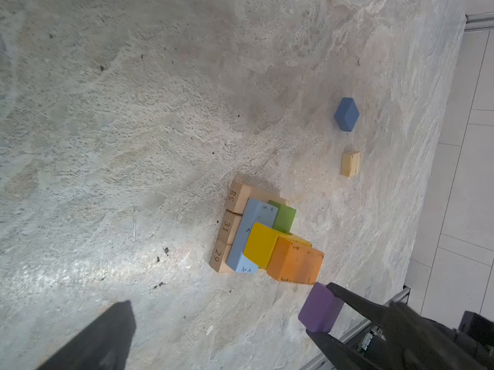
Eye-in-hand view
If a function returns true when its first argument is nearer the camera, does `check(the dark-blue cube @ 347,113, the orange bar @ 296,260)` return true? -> No
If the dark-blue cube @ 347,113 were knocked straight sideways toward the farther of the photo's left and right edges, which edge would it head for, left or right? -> Left
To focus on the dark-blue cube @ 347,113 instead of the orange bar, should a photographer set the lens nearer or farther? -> Farther
